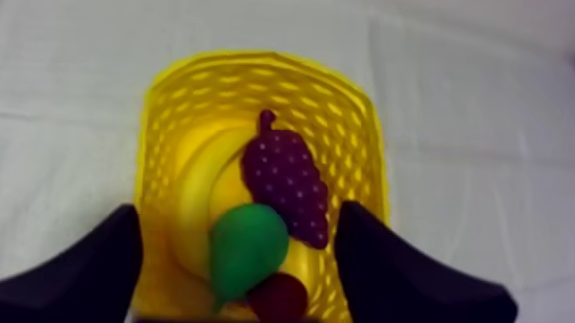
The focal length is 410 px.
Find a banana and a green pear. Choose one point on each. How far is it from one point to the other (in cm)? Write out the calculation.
Banana: at (194, 191), depth ≈ 34.8 cm
Green pear: at (248, 244), depth ≈ 29.6 cm
Gap in the image plane ≈ 5.7 cm
Depth gap = 34.8 - 29.6 = 5.2 cm
Total distance = √(gap in the image plane² + depth gap²) = √(5.7² + 5.2²) = 7.7 cm
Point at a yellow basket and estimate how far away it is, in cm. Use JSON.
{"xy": [205, 70], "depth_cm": 30.1}
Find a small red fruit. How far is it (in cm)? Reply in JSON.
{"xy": [277, 295], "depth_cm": 29.8}
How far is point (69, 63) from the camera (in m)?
0.386
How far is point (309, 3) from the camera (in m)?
0.490
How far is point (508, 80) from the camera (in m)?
0.537
